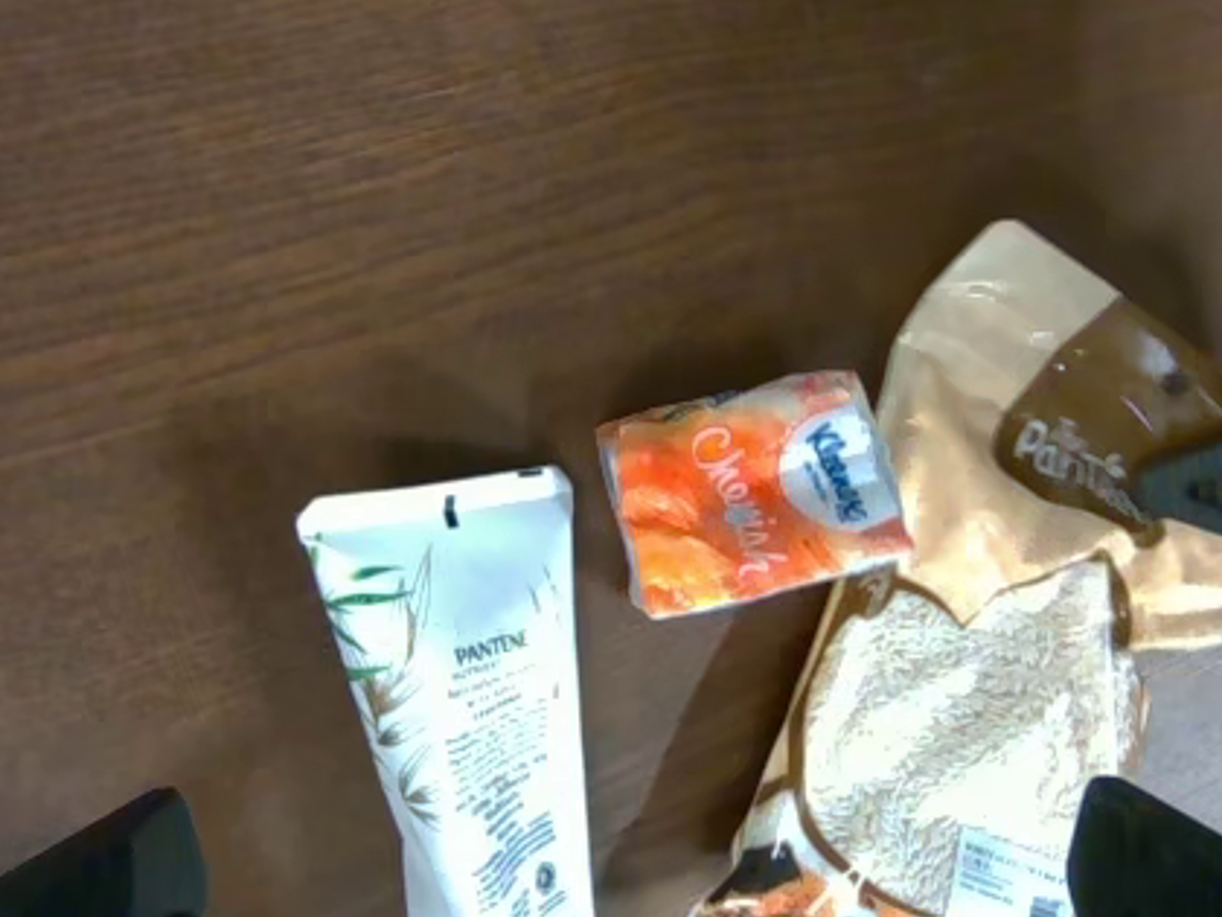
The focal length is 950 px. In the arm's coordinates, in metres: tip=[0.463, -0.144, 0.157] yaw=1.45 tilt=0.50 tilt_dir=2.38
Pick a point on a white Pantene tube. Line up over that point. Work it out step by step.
White Pantene tube: at (437, 557)
Spot straight below the gripper: (462, 612)
Gap right in the picture: about -0.006 m
Gap up in the picture: about 0.012 m
Picture right, in the arm's axes = (cos(yaw), sin(yaw)) = (cos(1.45), sin(1.45)) = (0.121, 0.993)
Picture up, in the arm's axes = (-sin(yaw), cos(yaw)) = (-0.993, 0.121)
Move = gap right * picture right + gap up * picture up = -0.006 * (0.121, 0.993) + 0.012 * (-0.993, 0.121) = (-0.013, -0.005) m
Goal = tip + move = (0.463, -0.144) + (-0.013, -0.005) = (0.450, -0.149) m
Distance to move = sqrt((-0.013)^2 + (-0.005)^2) = 0.014 m
Lined up before the move (within 0.02 m)? 0.014 < 0.02, so yes
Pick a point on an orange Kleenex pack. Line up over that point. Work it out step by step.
Orange Kleenex pack: at (752, 487)
Spot straight below the gripper: (462, 612)
Gap right in the picture: about 0.075 m
Gap up in the picture: about 0.028 m
Picture right, in the arm's axes = (cos(yaw), sin(yaw)) = (cos(1.45), sin(1.45)) = (0.121, 0.993)
Picture up, in the arm's axes = (-sin(yaw), cos(yaw)) = (-0.993, 0.121)
Move = gap right * picture right + gap up * picture up = 0.075 * (0.121, 0.993) + 0.028 * (-0.993, 0.121) = (-0.019, 0.078) m
Goal = tip + move = (0.463, -0.144) + (-0.019, 0.078) = (0.444, -0.066) m
Distance to move = sqrt((-0.019)^2 + 0.078^2) = 0.080 m
Lined up before the move (within 0.02 m)? 0.080 >= 0.02, so no
